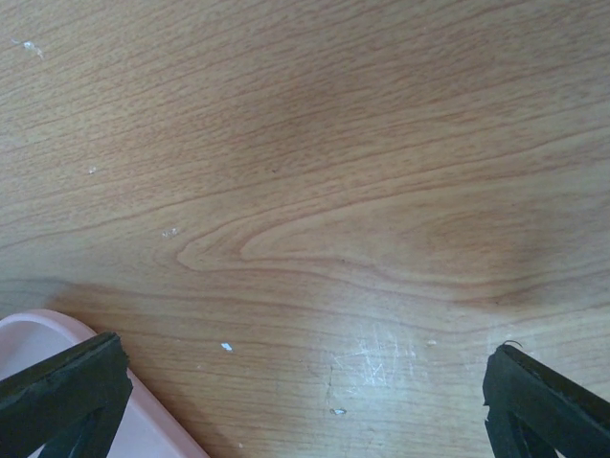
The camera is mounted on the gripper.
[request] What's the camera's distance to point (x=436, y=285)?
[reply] about 11 centimetres
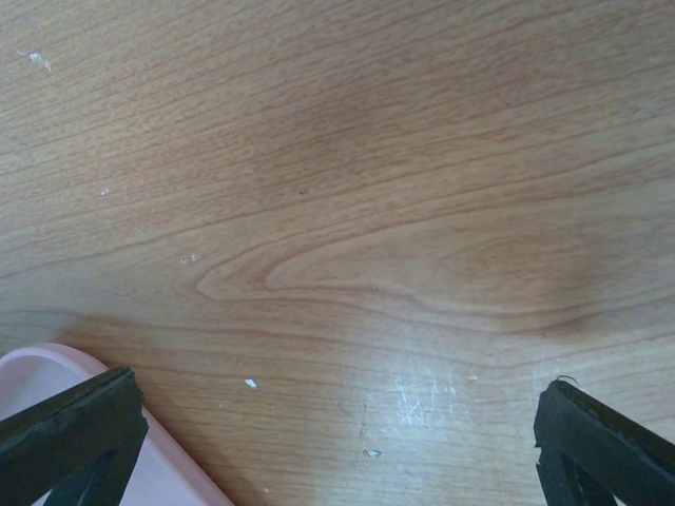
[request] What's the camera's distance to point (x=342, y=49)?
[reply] about 11 centimetres
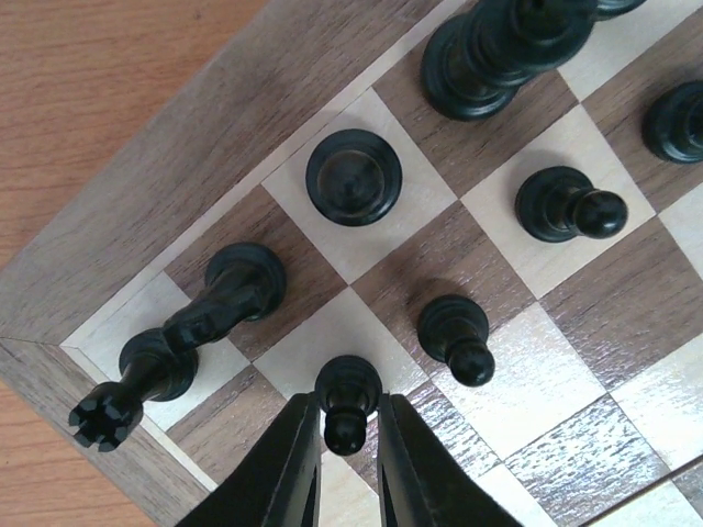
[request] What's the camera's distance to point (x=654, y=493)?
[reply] about 11 centimetres
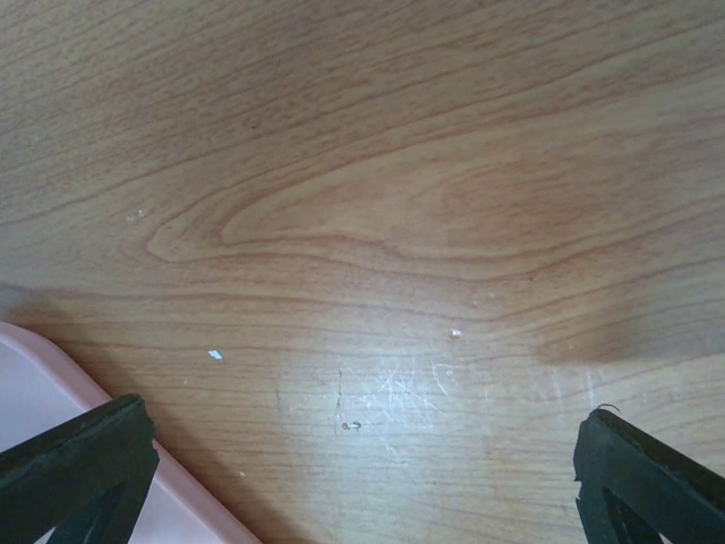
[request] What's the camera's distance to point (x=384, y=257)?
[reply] about 11 centimetres
